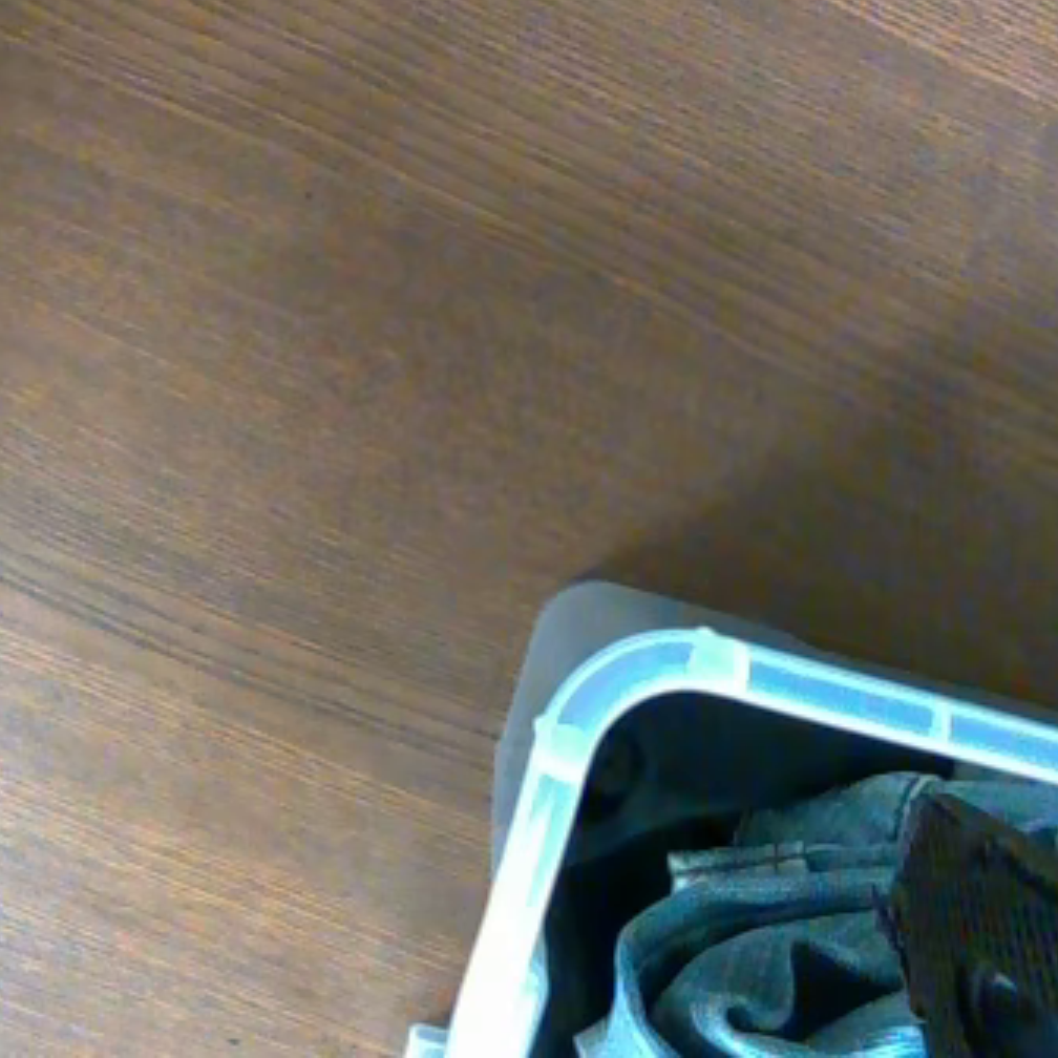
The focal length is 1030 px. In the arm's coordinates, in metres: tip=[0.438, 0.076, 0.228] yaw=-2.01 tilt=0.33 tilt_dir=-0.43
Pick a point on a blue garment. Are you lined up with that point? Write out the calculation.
Blue garment: pixel (760, 974)
Spot straight below the gripper: (408, 505)
Gap right in the image ≈ 0.071 m
Gap up in the image ≈ -0.073 m
Image right, in the arm's axes = (cos(yaw), sin(yaw)) = (cos(-2.01), sin(-2.01)) = (-0.425, -0.905)
Image up, in the arm's axes = (-sin(yaw), cos(yaw)) = (0.905, -0.425)
Move = gap right * image right + gap up * image up = 0.071 * (-0.425, -0.905) + (-0.073) * (0.905, -0.425) = (-0.096, -0.033) m
Goal = tip + move = (0.438, 0.076) + (-0.096, -0.033) = (0.342, 0.043) m
Length of the move = sqrt((-0.096)^2 + (-0.033)^2) = 0.102 m
Lined up (within 0.02 m)? 0.102 >= 0.02, so no
